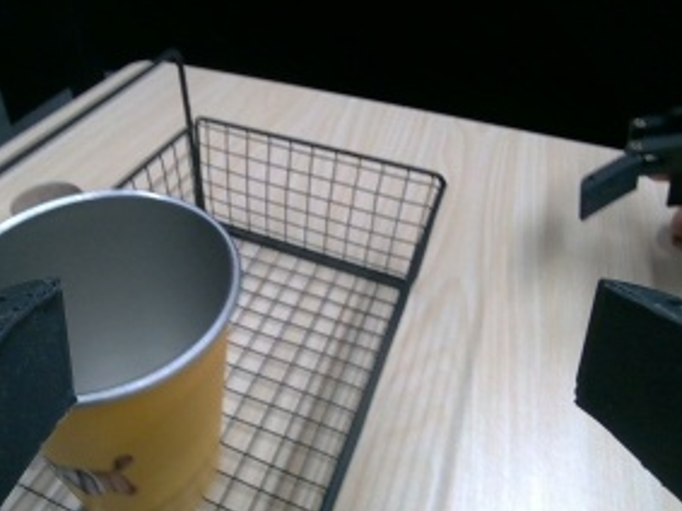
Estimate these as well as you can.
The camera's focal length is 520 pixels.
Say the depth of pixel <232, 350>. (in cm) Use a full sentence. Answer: Looking through the camera, pixel <232, 350> is about 26.9 centimetres away.
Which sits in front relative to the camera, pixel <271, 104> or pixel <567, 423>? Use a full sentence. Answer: Pixel <271, 104> and pixel <567, 423> differ in depth, and the closer of them is pixel <567, 423>.
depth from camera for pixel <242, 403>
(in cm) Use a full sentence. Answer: The depth at pixel <242, 403> is 24.6 centimetres.
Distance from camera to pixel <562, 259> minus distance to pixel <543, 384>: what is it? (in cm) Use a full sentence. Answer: Along the optical axis, pixel <562, 259> is offset behind pixel <543, 384> by 7.8 centimetres.
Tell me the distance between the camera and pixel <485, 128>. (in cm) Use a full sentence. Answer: From the lens, pixel <485, 128> is about 48.2 centimetres away.
